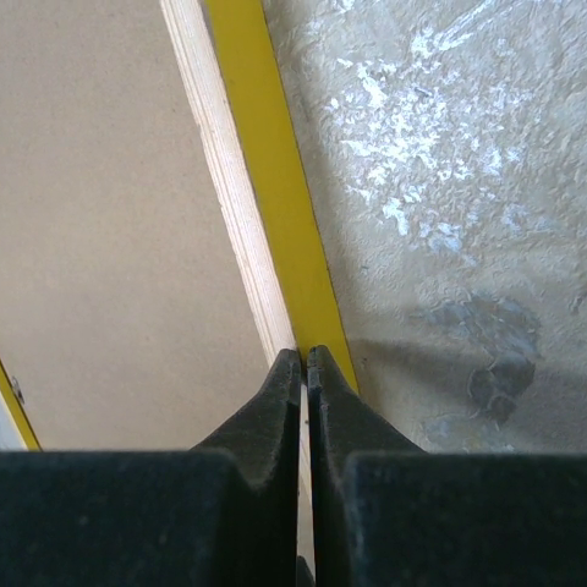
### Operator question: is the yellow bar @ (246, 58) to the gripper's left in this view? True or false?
true

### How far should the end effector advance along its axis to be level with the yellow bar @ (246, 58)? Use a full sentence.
The remaining forward travel before the fingers are even with the yellow bar @ (246, 58) is 5.0 cm.

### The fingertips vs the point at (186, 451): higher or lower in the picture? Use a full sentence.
In the picture, the fingertips appear higher than the point at (186, 451).

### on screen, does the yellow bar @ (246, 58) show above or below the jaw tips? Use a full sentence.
In the photo, the yellow bar @ (246, 58) is above the jaw tips.

